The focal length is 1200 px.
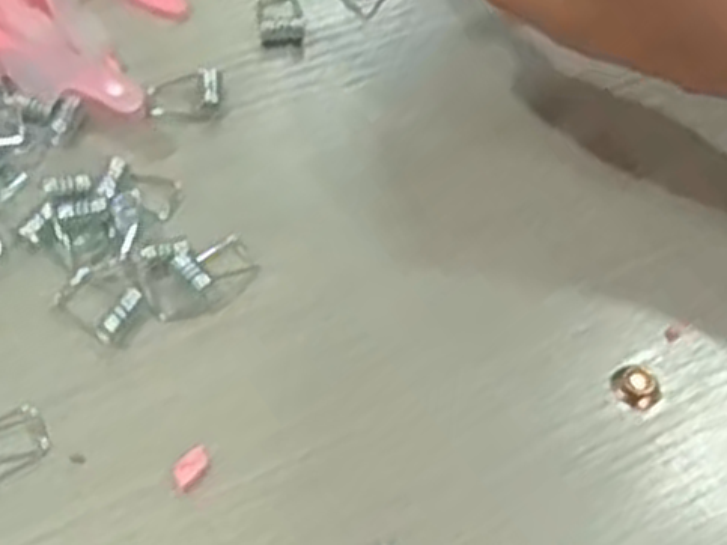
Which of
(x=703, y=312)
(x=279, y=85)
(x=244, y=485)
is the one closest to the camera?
(x=244, y=485)

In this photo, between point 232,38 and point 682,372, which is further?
point 232,38

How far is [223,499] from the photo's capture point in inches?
11.28

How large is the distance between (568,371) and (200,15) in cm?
16.3

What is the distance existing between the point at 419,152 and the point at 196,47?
0.08 meters

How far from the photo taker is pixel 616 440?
0.999 feet

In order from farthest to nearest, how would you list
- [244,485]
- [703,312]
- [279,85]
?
[279,85] → [703,312] → [244,485]

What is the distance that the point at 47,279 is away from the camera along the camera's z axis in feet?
1.05

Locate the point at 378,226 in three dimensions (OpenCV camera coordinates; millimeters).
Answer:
(4, -13, 336)

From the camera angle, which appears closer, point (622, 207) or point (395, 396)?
point (395, 396)

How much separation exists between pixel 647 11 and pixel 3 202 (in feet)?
0.59

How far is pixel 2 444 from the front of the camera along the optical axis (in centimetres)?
29.3

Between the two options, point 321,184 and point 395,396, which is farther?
point 321,184

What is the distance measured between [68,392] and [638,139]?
177mm

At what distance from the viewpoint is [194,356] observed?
0.31 metres

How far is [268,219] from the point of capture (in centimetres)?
33.5

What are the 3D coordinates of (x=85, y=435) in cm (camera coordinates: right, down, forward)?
(-6.9, 4.1, 29.6)

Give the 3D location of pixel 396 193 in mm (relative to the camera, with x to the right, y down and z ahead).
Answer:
(9, -22, 342)

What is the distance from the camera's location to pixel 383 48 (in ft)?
1.22

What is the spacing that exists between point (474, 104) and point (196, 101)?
0.08 meters

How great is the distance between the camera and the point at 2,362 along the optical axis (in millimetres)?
307

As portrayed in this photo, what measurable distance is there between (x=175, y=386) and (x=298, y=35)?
128mm

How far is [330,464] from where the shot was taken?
29.5 cm
